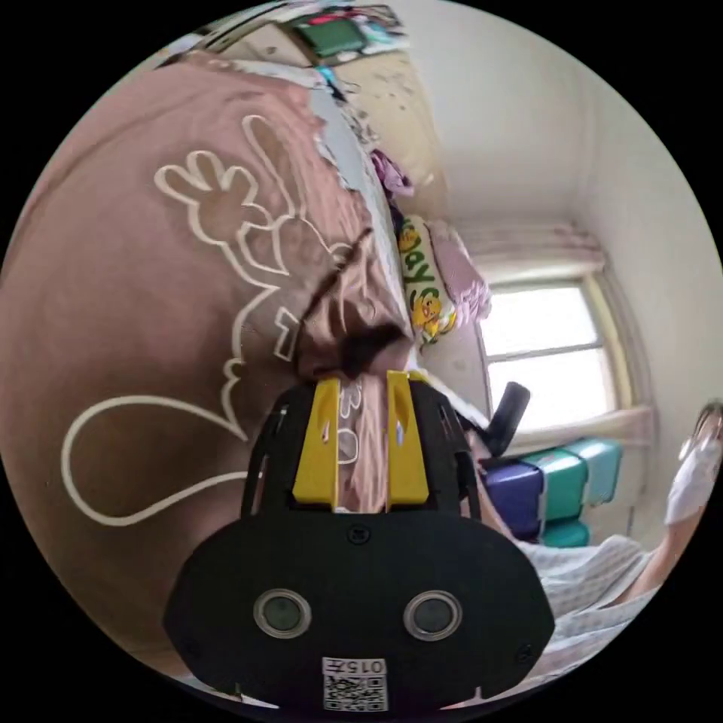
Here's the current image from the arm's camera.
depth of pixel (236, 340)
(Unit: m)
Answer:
0.108m
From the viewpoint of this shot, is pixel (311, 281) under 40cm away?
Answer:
yes
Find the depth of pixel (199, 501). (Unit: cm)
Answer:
6.5cm
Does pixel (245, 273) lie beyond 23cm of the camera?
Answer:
no
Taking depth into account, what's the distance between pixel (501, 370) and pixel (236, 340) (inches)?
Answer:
73.5in
